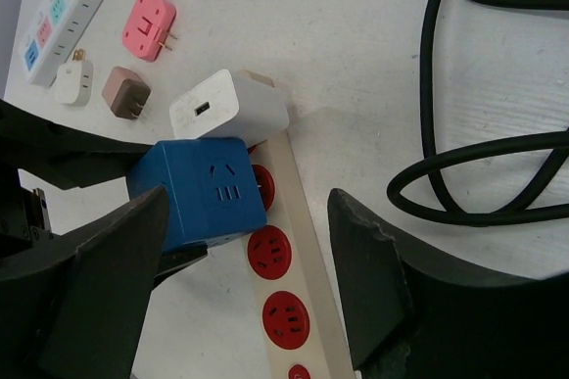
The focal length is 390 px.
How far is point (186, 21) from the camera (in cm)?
38.4
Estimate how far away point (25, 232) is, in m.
0.19
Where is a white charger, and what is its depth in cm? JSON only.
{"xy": [231, 105], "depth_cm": 21.8}
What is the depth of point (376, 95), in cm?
25.8
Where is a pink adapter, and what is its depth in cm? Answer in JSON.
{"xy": [153, 14], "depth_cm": 39.1}
